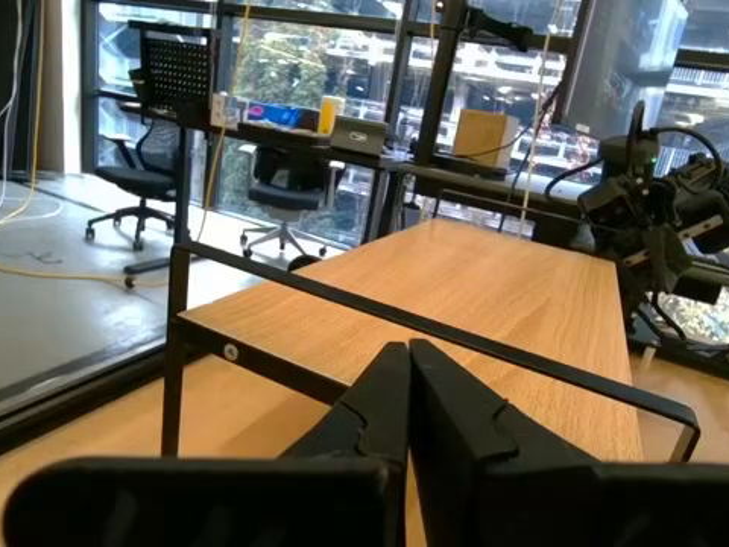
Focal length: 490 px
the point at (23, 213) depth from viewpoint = 2.76 meters
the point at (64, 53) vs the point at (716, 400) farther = the point at (64, 53)
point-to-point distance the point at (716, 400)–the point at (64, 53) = 3.85 meters
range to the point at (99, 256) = 2.41 meters
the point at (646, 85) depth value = 1.10 meters
